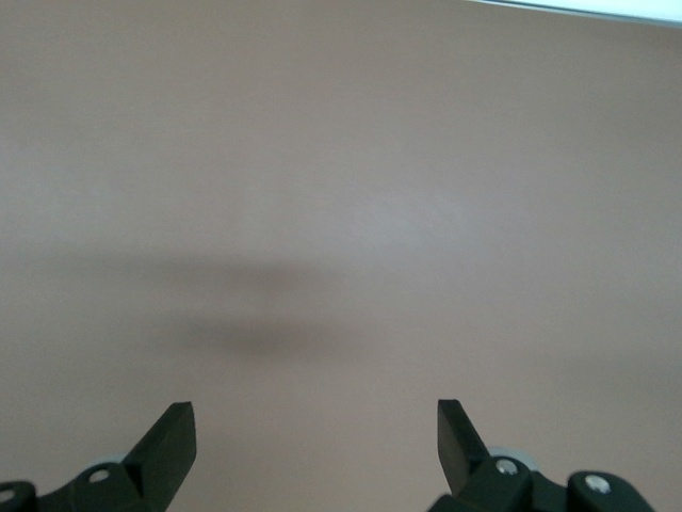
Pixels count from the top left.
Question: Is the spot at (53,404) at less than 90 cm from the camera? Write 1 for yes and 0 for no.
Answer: 1

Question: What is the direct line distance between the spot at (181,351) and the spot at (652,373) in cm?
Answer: 54.6 cm.

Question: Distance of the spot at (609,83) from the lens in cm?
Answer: 46.6 cm.

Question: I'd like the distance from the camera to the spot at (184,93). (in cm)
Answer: 45.2 cm.

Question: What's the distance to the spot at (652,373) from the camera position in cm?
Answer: 47.8 cm.

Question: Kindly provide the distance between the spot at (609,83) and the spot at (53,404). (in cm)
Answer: 72.8 cm.

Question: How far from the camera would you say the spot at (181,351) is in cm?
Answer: 46.6 cm.

